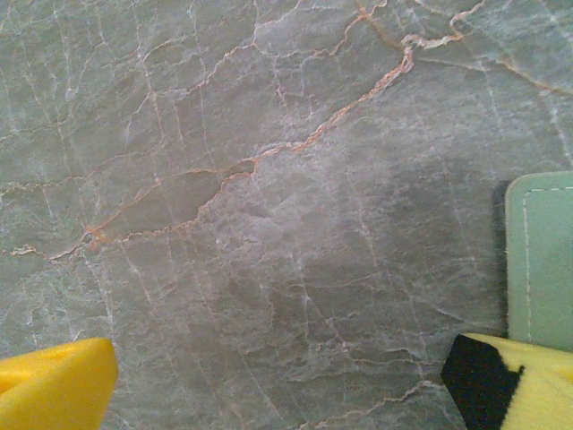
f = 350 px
Work out how far the card holder located at <541, 259> is from the spot at pixel <25, 83>. -> 191 mm
Work out how far the spot at pixel <415, 124> is from the spot at pixel <111, 219>. -> 109 mm
Work out how far the spot at pixel <77, 162> is from the spot at pixel <122, 22>. -> 54 mm
Work out how far the spot at pixel <262, 45> is from the spot at pixel <530, 393>. -> 110 mm
Is the card holder located at <541, 259> in front of the spot at pixel <77, 162>, as seen from the camera? -> yep
Judge whether the spot at pixel <530, 393> lies more than 30 mm away from the camera. -> yep
